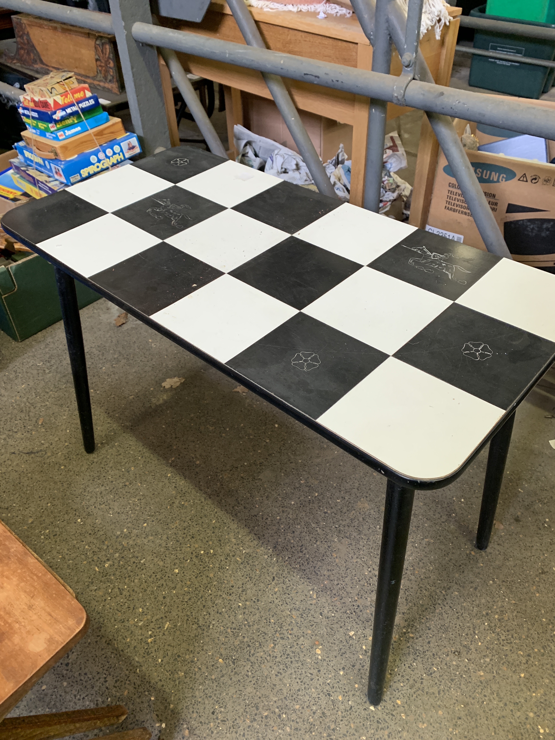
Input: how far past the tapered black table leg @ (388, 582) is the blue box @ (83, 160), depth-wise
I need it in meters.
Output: approximately 1.11 m
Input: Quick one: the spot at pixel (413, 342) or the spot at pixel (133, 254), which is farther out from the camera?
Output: the spot at pixel (133, 254)
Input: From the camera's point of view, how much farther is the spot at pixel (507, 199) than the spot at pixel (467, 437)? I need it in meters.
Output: approximately 0.85 m
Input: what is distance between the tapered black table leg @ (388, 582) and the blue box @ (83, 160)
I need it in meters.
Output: approximately 1.79 m
